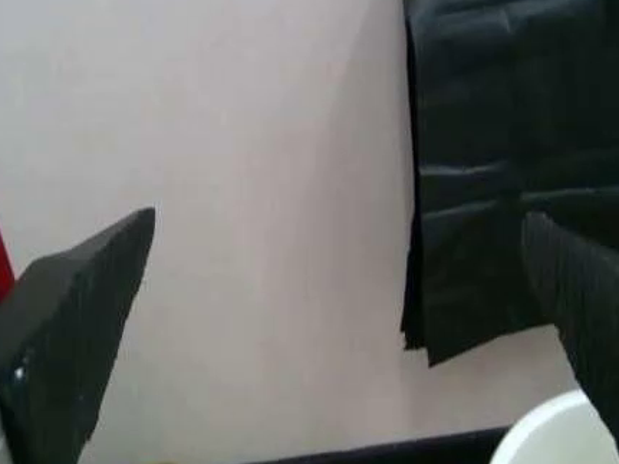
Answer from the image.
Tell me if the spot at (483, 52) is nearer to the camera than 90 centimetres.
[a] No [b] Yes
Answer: [b]
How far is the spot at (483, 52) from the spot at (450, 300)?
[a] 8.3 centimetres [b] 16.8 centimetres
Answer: [b]
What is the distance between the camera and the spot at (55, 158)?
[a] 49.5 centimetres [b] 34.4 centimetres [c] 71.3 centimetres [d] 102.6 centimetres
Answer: [a]
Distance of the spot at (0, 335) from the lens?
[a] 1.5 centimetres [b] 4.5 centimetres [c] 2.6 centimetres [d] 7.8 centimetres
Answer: [d]
